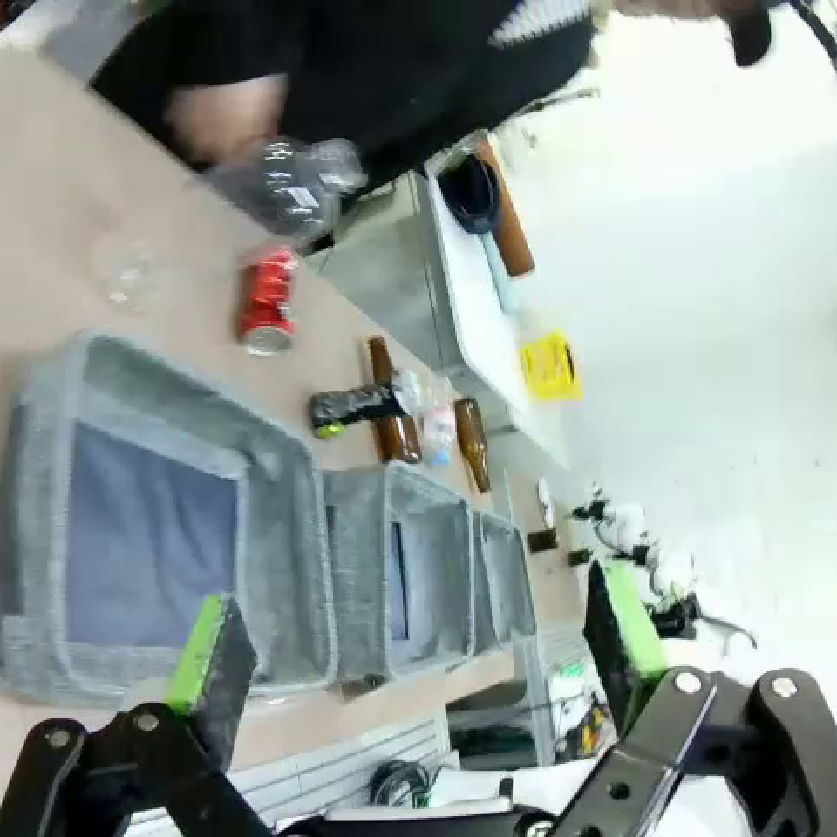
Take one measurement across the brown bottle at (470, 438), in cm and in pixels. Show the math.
Physical span ≈ 19.2 cm
Endpoints: (464, 398), (480, 493)
Apparent span = sqrt((480 - 464)^2 + (493 - 398)^2) = 96 px
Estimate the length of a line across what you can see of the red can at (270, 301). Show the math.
Physical span ≈ 4.9 cm
Endpoints: (245, 301), (291, 302)
Apparent span = sqrt((291 - 245)^2 + (302 - 301)^2) = 46 px
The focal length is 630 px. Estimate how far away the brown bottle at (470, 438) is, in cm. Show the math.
Depth = focal length * physical span / apparent span = 630 * 19.2 / 96 = 126.0 cm
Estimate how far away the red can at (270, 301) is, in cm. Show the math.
Depth = focal length * physical span / apparent span = 630 * 4.9 / 46 = 67.1 cm
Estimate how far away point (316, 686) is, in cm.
48.0
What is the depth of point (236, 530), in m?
0.555
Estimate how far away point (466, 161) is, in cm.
173.5
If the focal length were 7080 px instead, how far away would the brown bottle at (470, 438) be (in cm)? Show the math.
Depth = focal length * physical span / apparent span = 7080 * 19.2 / 96 = 1416.0 cm
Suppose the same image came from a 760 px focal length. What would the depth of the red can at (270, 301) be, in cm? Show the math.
Depth = focal length * physical span / apparent span = 760 * 4.9 / 46 = 81.0 cm
